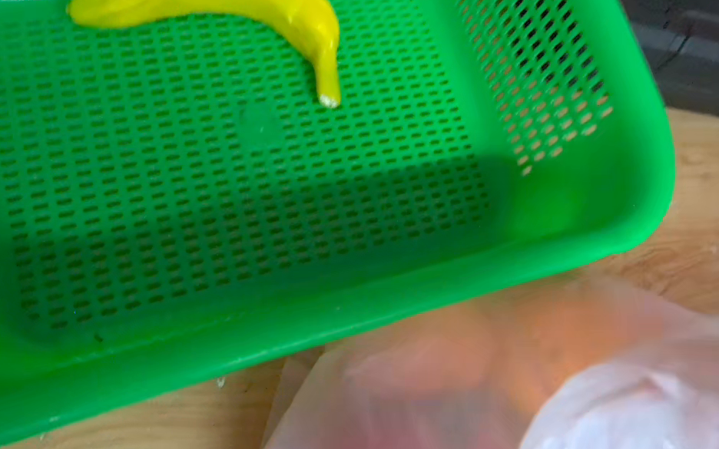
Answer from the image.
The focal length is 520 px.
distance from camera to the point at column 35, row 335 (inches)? 9.5 inches
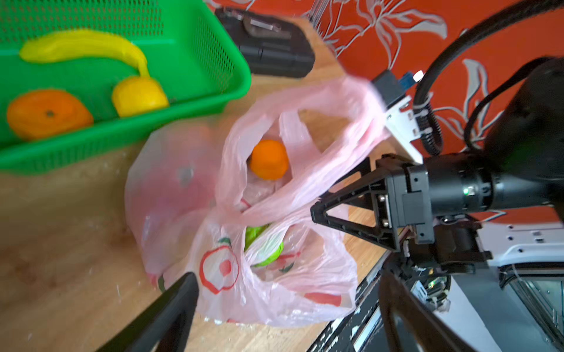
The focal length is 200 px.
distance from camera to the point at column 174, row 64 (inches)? 15.9 inches
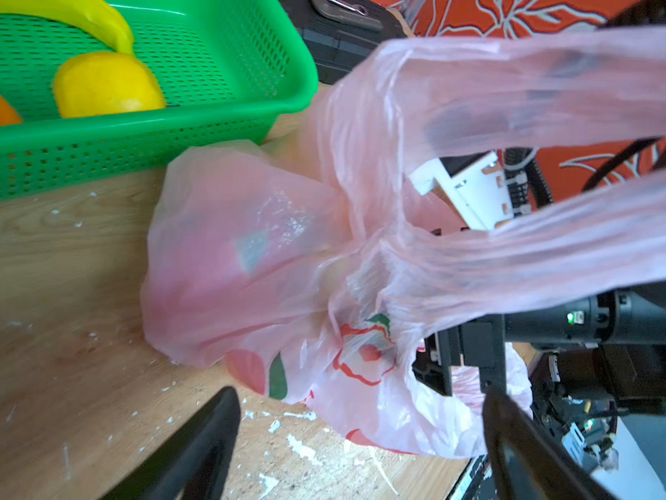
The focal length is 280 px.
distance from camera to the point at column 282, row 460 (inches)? 9.4 inches
